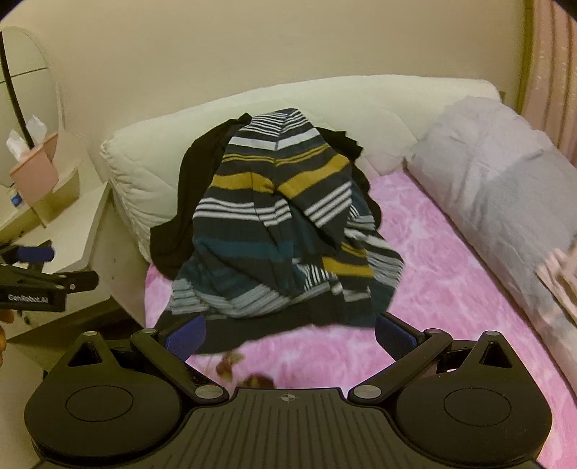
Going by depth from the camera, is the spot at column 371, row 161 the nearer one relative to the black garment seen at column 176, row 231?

No

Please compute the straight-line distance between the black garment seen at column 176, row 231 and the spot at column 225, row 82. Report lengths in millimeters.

About 410 mm, straight-line.

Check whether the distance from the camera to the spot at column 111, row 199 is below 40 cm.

No

